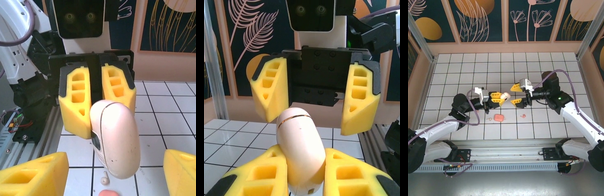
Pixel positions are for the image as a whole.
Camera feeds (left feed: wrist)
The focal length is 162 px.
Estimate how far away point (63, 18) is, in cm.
14.2
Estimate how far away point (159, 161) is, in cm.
41.5
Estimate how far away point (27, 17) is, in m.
0.27
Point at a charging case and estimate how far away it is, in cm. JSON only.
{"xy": [116, 138], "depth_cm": 9.4}
